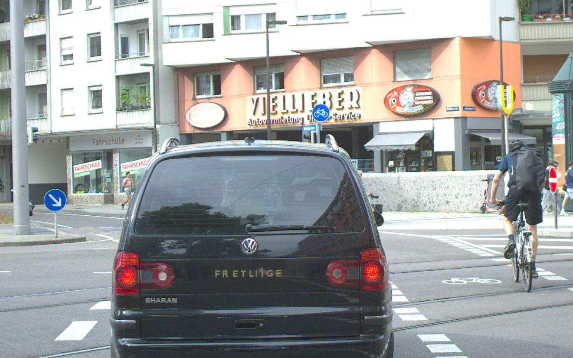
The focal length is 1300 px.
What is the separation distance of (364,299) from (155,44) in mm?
63340

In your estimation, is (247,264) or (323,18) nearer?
(247,264)

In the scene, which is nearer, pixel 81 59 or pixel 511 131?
pixel 511 131

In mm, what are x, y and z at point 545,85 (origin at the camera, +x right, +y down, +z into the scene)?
(11519, -4114, 57510)

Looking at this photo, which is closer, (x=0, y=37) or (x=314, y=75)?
(x=314, y=75)

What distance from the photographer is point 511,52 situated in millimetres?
56553

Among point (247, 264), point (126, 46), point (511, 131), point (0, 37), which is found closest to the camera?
point (247, 264)

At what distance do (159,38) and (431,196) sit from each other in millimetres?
26091

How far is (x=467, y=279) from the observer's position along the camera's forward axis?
693 inches

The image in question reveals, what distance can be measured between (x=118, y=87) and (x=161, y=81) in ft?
8.40

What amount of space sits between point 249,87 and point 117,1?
1020cm

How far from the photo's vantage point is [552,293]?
1578 cm

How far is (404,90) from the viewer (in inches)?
2238

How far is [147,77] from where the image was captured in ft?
228

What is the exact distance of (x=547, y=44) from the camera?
59.5m

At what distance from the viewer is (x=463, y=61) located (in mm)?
54856

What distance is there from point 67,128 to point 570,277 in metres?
57.7

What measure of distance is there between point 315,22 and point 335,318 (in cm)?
5210

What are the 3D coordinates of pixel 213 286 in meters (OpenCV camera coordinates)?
(-0.40, 0.59, 7.17)

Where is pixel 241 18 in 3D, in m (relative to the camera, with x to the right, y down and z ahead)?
(-2.15, -7.60, 61.89)

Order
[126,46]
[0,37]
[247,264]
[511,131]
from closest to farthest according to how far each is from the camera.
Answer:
[247,264], [511,131], [126,46], [0,37]

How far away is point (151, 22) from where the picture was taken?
6885 cm

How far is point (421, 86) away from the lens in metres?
56.2
